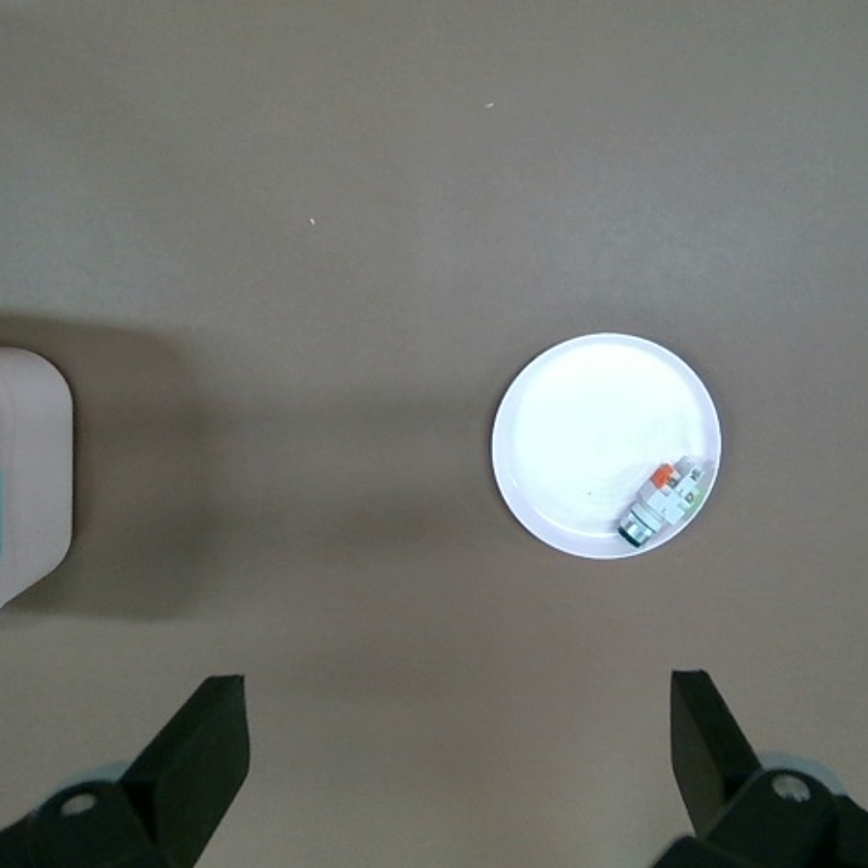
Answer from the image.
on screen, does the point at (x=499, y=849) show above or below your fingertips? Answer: below
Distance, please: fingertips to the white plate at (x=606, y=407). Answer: 44.3 cm
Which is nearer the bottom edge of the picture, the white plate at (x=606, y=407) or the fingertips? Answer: the fingertips
